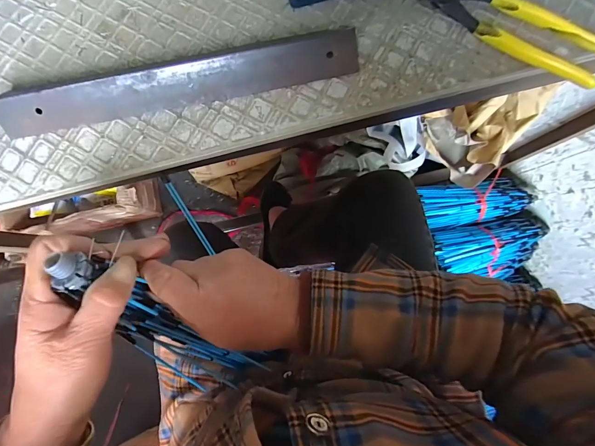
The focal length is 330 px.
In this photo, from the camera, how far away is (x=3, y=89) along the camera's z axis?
0.290 m

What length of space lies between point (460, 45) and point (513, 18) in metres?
0.050

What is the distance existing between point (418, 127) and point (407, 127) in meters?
0.030

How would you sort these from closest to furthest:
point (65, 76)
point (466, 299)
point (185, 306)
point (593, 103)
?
1. point (185, 306)
2. point (466, 299)
3. point (65, 76)
4. point (593, 103)

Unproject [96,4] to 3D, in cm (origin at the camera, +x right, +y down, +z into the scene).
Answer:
(-19.5, -21.1, 30.1)

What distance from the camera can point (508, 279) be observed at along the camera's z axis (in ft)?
3.218

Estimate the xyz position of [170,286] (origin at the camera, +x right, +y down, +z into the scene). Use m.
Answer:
(-0.088, 0.044, 0.227)

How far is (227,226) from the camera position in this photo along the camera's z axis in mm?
1012

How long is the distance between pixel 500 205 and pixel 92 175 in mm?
899

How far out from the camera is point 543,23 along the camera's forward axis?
0.977 ft

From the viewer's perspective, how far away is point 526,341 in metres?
0.234

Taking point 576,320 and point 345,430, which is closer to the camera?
point 345,430

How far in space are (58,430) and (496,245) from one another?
0.913 m

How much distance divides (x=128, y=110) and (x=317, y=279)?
0.222 meters

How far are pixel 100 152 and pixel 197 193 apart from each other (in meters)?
0.778

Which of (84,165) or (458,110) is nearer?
(84,165)

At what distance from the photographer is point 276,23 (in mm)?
303

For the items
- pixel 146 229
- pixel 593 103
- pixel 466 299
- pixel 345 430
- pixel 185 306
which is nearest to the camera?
pixel 345 430

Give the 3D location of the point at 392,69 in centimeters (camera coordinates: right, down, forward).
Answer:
(8.4, -13.8, 29.9)

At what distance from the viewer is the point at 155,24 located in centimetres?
30.0

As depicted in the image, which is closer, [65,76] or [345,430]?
[345,430]

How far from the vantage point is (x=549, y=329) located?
23.7cm

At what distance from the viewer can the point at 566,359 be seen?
21.6 cm
